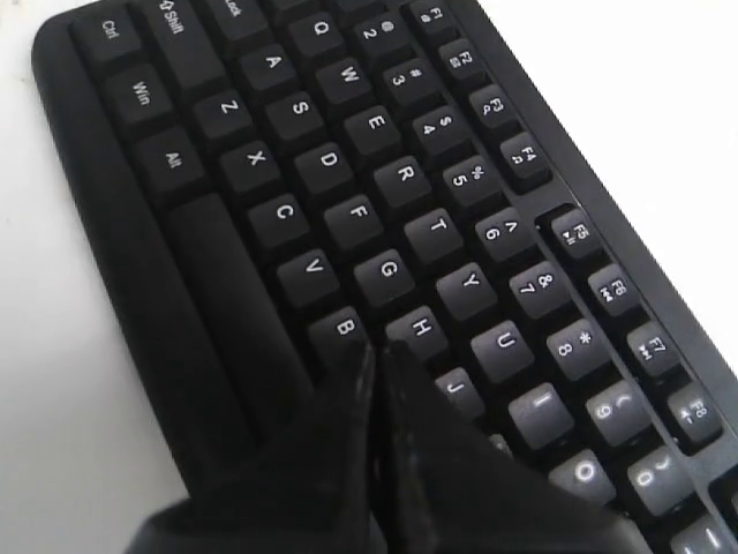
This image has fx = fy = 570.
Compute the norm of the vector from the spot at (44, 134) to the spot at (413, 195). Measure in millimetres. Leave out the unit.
118
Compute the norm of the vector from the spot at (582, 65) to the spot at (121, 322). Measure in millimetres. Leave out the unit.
186
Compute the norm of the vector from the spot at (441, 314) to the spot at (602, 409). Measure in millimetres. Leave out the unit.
49
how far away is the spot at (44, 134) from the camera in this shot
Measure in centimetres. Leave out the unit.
18.1
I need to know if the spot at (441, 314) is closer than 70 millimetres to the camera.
no
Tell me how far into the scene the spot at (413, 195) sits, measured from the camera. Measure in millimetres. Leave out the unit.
168
